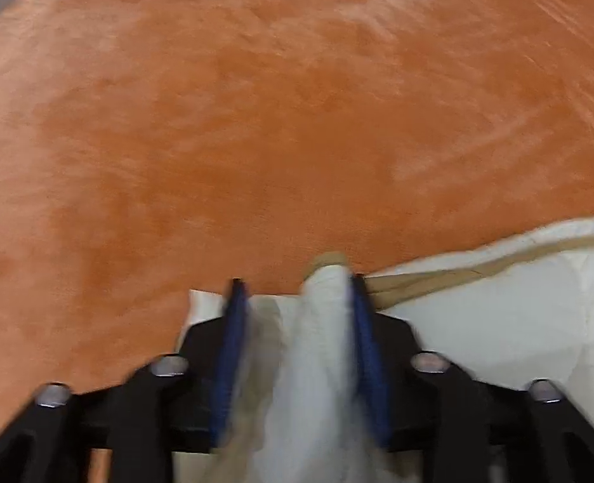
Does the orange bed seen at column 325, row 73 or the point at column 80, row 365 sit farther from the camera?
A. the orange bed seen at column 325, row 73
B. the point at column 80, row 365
A
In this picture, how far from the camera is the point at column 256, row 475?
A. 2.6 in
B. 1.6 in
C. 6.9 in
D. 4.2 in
D
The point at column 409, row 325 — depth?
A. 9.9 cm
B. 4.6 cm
A
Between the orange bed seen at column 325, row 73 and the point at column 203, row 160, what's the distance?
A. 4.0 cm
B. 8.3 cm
B
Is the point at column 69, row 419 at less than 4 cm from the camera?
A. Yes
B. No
B
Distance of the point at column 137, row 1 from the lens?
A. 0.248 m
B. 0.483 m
A
